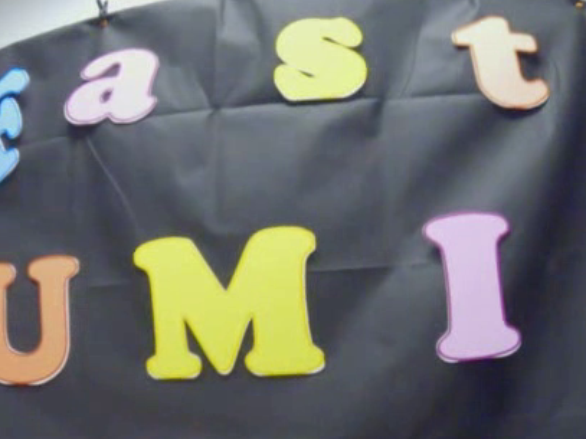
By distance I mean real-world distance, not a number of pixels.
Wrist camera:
Straight-line distance, the spot at (x=239, y=53) to the spot at (x=254, y=72): 71mm.
From the lens, the spot at (x=426, y=382) is about 738mm away.
Relative to the spot at (x=68, y=370), the spot at (x=56, y=58) is further back by 206mm.
The scene depth at the spot at (x=239, y=53) is 945mm.
The z-distance from the camera to the spot at (x=569, y=340) is 713mm.
In camera coordinates, the spot at (x=254, y=72) has a depth of 929mm.
Measured in 3D, the distance from the spot at (x=357, y=413) to the spot at (x=56, y=58) is 1177mm.
The range from the camera to the spot at (x=357, y=413) is 738mm.
